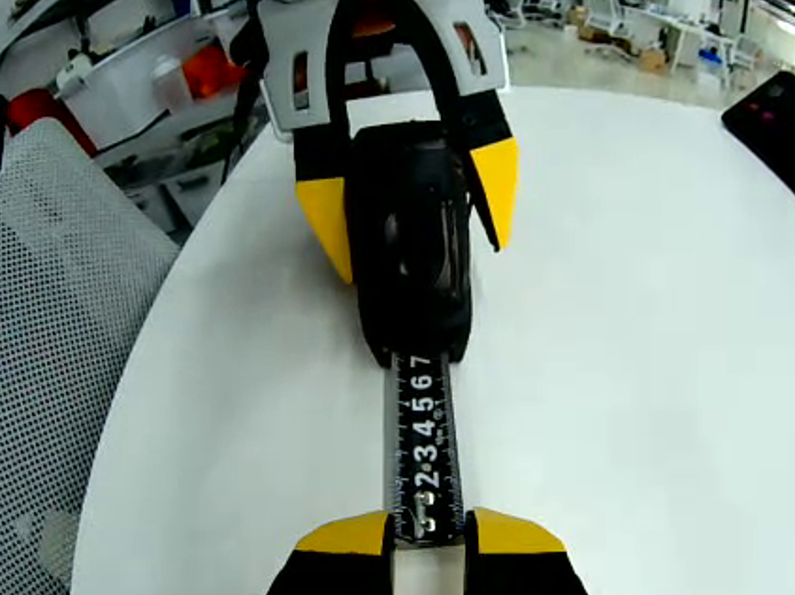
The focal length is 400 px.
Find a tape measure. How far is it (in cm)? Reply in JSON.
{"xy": [428, 496], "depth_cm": 12.2}
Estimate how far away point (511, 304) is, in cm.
19.4
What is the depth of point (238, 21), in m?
0.793
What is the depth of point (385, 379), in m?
0.172
